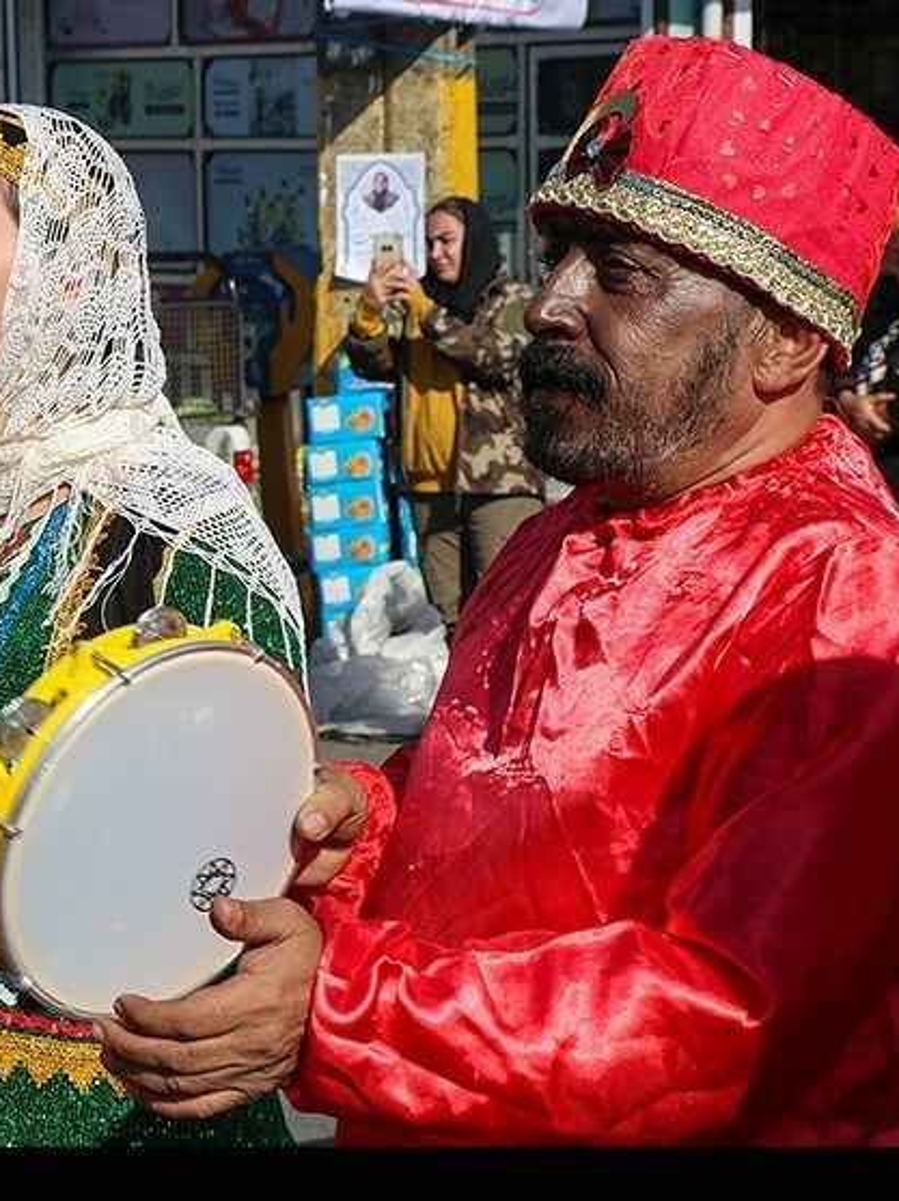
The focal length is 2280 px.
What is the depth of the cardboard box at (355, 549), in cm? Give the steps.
Edges: (309, 549), (391, 542)
Actual span: about 34.7 cm
Apparent span = sqrt((391 - 309)^2 + (549 - 542)^2) = 82 px
Depth = focal length * actual span / apparent span = 2280 * 34.7 / 82 = 964.8 cm
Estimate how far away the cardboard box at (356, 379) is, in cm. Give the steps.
Edges: (334, 386), (394, 386)
Actual span: about 25.0 cm
Apparent span = 394 - 334 = 60 px
Depth = focal length * actual span / apparent span = 2280 * 25.0 / 60 = 950.0 cm
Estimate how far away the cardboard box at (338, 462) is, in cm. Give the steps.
Edges: (304, 465), (383, 458)
Actual span: about 33.1 cm
Apparent span = sqrt((383 - 304)^2 + (465 - 458)^2) = 79 px
Depth = focal length * actual span / apparent span = 2280 * 33.1 / 79 = 955.3 cm
